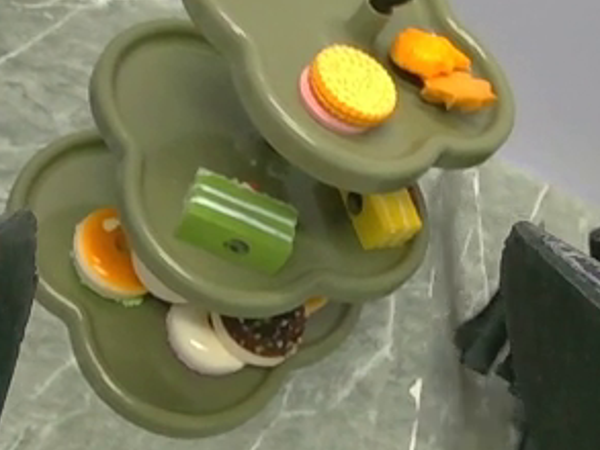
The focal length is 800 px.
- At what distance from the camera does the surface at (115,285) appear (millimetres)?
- Around 557 millimetres
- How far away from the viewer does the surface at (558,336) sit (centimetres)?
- Around 11.8 centimetres
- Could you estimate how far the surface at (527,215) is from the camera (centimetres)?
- Around 81.9 centimetres
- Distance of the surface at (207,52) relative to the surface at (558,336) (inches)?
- Around 18.1 inches
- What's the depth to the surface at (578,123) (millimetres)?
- Around 791 millimetres
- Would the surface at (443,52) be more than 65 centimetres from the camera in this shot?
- No
